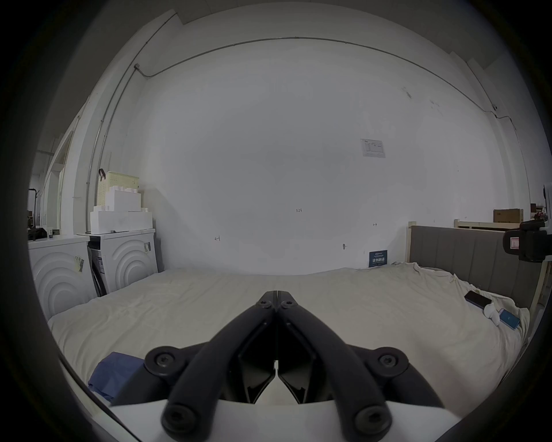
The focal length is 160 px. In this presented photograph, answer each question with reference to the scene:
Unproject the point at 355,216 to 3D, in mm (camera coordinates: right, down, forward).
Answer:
(601, -41, 1155)

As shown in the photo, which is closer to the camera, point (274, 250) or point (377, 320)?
point (377, 320)

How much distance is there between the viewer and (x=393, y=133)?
1.102 metres

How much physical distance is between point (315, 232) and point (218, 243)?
0.750 m

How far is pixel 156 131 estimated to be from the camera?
50.28 inches

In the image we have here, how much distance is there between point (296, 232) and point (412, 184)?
3.765ft

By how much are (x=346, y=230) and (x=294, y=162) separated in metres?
0.646

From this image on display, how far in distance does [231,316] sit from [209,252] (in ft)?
2.523

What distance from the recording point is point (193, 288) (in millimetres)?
833

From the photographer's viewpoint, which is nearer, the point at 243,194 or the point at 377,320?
the point at 377,320

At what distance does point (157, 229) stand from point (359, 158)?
1902 mm

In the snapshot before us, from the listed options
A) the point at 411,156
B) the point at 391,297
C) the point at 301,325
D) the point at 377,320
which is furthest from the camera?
the point at 411,156

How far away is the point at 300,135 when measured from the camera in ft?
3.851

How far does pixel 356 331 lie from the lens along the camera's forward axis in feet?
1.441

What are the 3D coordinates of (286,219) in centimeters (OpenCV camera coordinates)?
(7.5, -1.2, 119.4)

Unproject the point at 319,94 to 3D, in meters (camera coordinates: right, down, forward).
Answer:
(0.385, -1.142, 1.149)

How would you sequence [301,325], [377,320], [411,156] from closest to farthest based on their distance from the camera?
1. [301,325]
2. [377,320]
3. [411,156]

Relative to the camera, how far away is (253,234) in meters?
1.214

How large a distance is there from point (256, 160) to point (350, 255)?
1.030m

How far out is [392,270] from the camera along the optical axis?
940 millimetres

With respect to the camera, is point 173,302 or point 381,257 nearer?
point 173,302

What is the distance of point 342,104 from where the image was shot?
44.73 inches

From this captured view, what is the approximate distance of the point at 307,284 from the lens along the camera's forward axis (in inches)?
36.33
